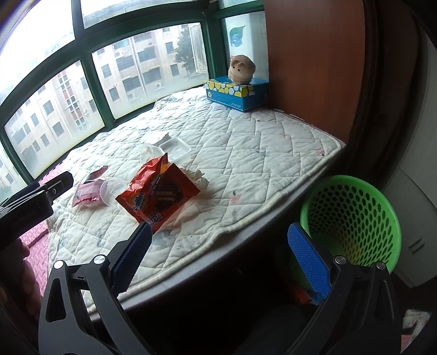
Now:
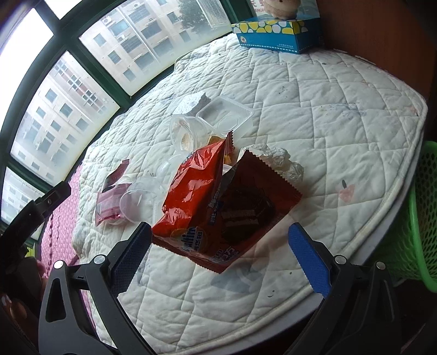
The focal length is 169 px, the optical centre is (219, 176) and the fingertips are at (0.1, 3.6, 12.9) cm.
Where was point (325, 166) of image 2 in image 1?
[225, 184]
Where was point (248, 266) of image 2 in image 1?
[168, 231]
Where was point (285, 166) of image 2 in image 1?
[196, 178]
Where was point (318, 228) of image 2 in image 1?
[211, 214]
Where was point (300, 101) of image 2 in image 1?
[226, 146]
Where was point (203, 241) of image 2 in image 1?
[145, 204]
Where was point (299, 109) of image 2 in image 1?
[223, 151]
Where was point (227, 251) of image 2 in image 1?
[157, 215]
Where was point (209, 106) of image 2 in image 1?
[168, 142]
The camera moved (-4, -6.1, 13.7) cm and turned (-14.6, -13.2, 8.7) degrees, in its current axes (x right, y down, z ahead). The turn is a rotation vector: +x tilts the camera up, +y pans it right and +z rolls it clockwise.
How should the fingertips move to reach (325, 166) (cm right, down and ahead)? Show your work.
In image 1: (225, 184)
Lens distortion: too large to triangulate
Depth by eye ≈ 16.2 cm
Right of the camera ≈ 11.8 cm
Down from the camera ≈ -1.1 cm
From the fingertips = (right, down, depth) - fingertips = (11.8, -1.1, 16.2) - (0.1, 3.6, 12.9) = (11.7, -4.7, 3.3) cm
Would the fingertips close on that exact spot? no
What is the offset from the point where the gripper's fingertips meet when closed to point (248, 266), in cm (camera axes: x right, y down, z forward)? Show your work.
In image 1: (168, 231)
Lens distortion: large, but it has little effect on this depth
Without the rotation = (168, 231) rotated by (14.6, 13.2, -8.7) degrees = (215, 189)
Shift in y = 189 - 266 = -77 px
Pixels from centre = 189 - 176 = 13 px
Depth = (focal length × move down - pixels from centre × move ahead) / shift = (169 × (-6.1) - 13 × 13.7) / (-77) = (-1030.9 - 178.1) / (-77) = -1209 / (-77) = 15.7 cm
Right of the camera ≈ 3.0 cm
Down from the camera ≈ 9.4 cm
From the fingertips = (right, down, depth) - fingertips = (3.0, 9.4, 15.7) - (0.1, 3.6, 12.9) = (2.9, 5.8, 2.8) cm
Would the fingertips close on that exact spot? no
